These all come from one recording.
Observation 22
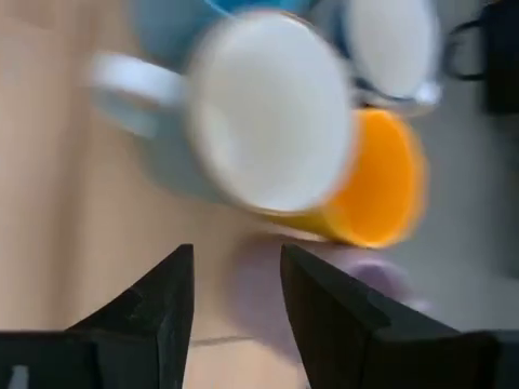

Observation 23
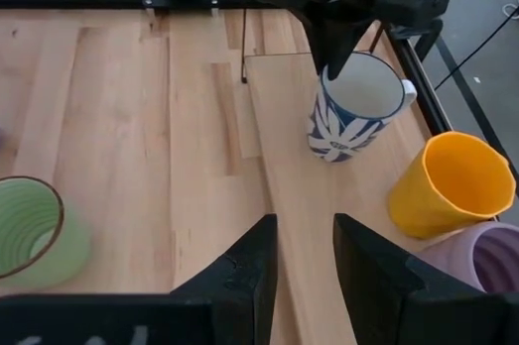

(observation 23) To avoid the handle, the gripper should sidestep left.
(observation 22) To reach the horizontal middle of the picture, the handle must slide right.
